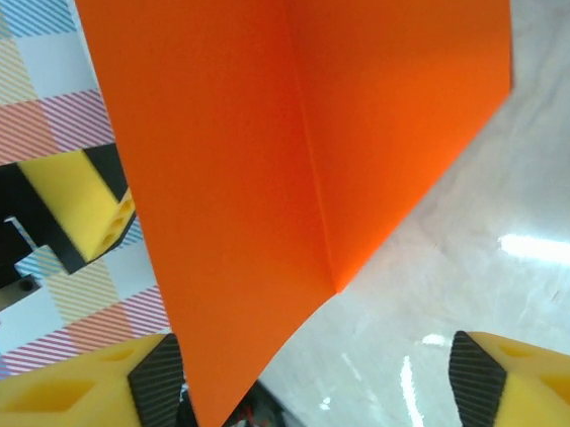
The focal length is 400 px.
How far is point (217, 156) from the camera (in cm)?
13.7
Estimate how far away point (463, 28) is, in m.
0.11
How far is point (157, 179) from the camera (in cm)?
11.9
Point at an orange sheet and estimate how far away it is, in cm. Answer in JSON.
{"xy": [290, 97], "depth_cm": 16.7}
